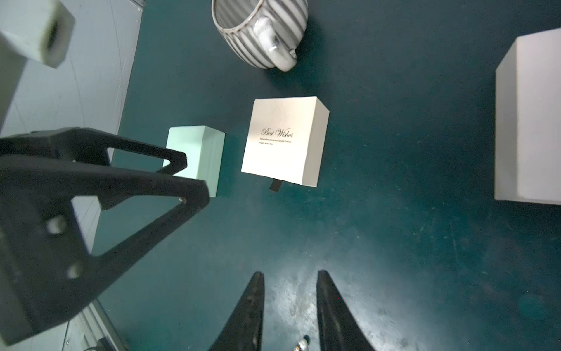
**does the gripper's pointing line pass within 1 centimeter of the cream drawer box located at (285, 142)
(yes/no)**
No

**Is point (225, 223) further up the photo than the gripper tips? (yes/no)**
Yes

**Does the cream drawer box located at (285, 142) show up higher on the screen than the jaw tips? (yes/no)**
Yes

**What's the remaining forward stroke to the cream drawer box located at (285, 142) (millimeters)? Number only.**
127

